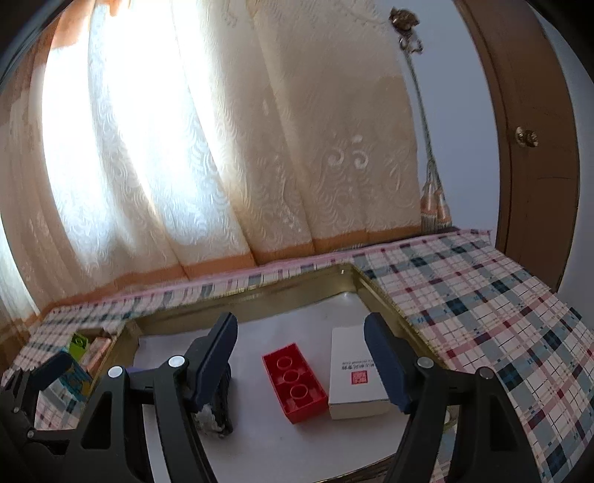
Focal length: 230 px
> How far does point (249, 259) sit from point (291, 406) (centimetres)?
28.5cm
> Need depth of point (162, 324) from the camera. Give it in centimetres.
23.6cm
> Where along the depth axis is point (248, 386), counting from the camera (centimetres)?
17.5cm
